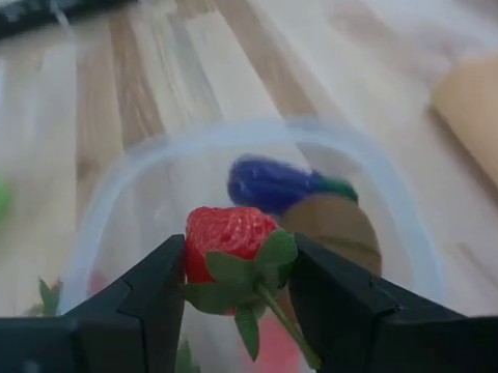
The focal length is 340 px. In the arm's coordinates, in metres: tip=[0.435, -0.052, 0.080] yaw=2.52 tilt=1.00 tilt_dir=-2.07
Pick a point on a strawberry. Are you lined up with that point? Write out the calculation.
Strawberry: at (230, 231)
Spot straight below the gripper: (236, 246)
Gap right in the picture ≈ 0.000 m
Gap up in the picture ≈ -0.006 m, after correcting for the viewing angle (in raw pixels, the point is above the landing spot)
Picture right, in the arm's axes = (cos(yaw), sin(yaw)) = (cos(2.52), sin(2.52)) = (-0.813, 0.582)
Picture up, in the arm's axes = (-sin(yaw), cos(yaw)) = (-0.582, -0.813)
Move = gap right × picture right + gap up × picture up = 0.000 × (-0.813, 0.582) + (-0.006) × (-0.582, -0.813) = (0.003, 0.005) m
Target = tip + move = (0.435, -0.052) + (0.003, 0.005) = (0.438, -0.047) m
Distance to move = √(0.003² + 0.005²) = 0.006 m
Lined up (within 0.02 m)? 0.006 < 0.02, so yes
